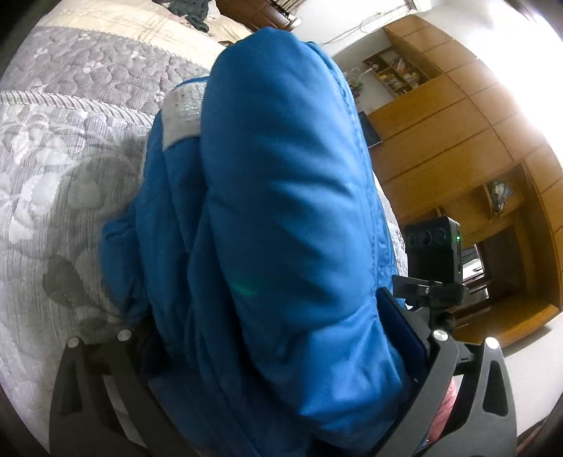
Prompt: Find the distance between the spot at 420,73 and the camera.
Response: 1.81 meters.

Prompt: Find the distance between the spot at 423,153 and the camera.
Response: 1.52 meters.

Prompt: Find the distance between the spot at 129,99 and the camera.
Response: 0.11 meters.

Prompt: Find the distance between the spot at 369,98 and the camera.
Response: 2.49 meters.

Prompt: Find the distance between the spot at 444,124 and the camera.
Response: 1.36 meters.

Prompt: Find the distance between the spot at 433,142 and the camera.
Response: 1.45 meters.

